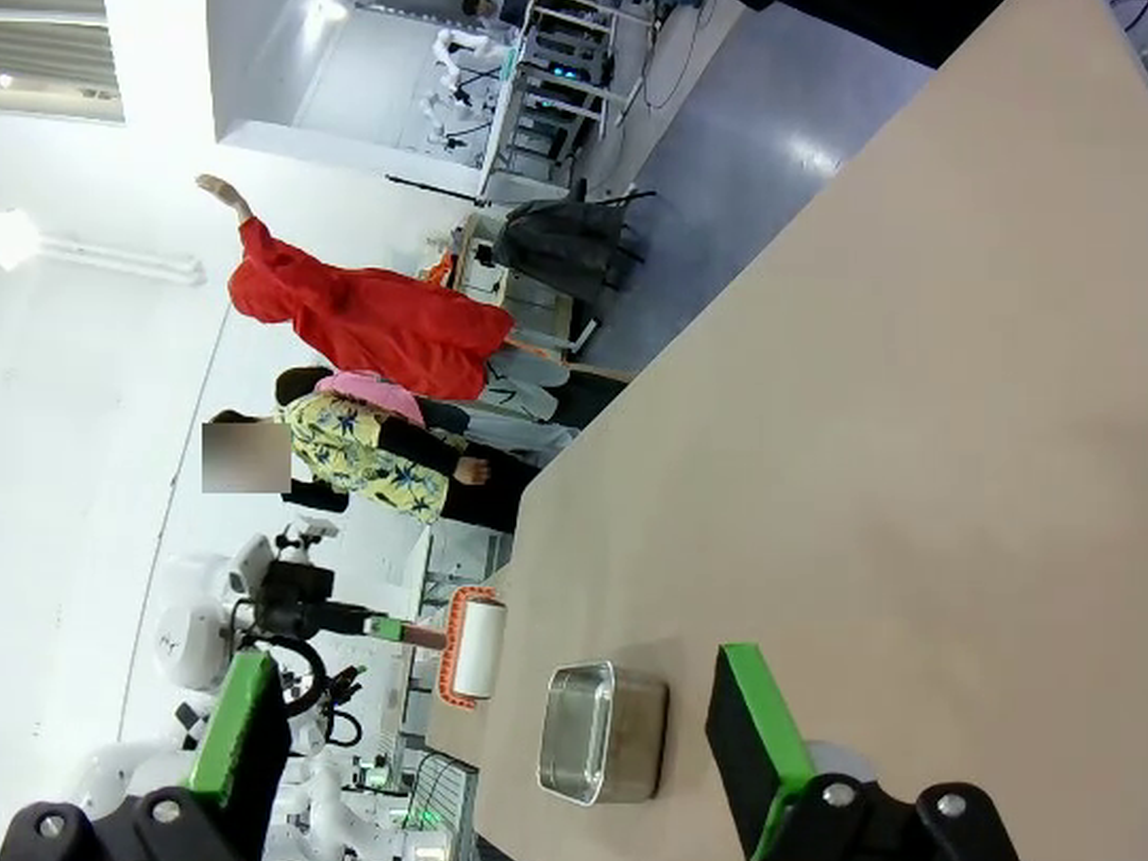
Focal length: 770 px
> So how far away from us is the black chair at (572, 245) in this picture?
3.844 meters.
